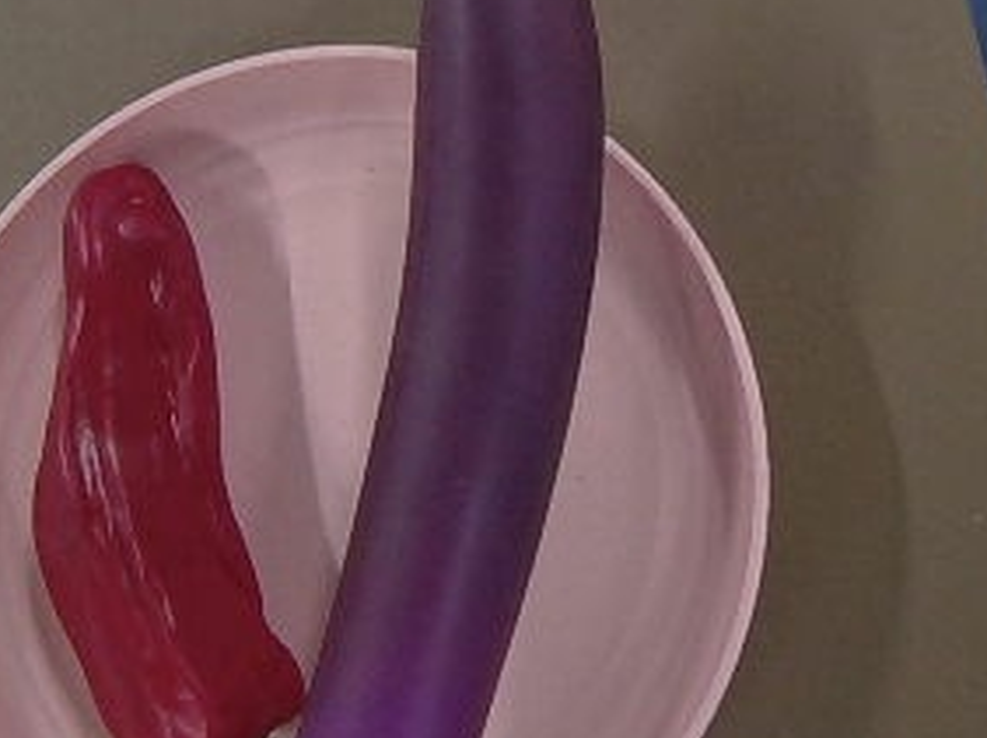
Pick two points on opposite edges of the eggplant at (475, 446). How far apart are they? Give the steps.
True size ≈ 3.7 cm
Opposite edges: (375, 428), (558, 462)
Apparent size = √((558 − 375)² + (462 − 428)²) = 186 px
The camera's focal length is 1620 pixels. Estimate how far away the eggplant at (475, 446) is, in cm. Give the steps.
Depth = focal length × true size ÷ apparent size = 1620 × 3.7 ÷ 186 = 32.2 cm
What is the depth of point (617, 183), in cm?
36.3
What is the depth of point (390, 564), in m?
0.319
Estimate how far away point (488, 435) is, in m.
0.320
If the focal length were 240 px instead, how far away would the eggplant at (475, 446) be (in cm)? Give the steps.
Depth = focal length × true size ÷ apparent size = 240 × 3.7 ÷ 186 = 4.8 cm
